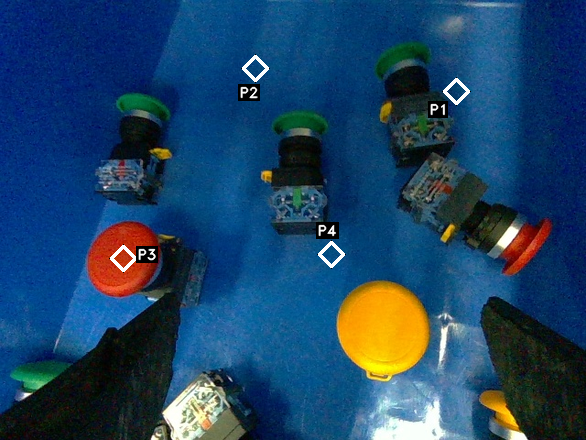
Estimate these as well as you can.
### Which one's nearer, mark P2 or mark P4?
Mark P4.

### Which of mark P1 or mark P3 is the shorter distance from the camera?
Mark P3.

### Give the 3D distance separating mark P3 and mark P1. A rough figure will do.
24 cm.

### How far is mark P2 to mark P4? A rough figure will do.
16 cm.

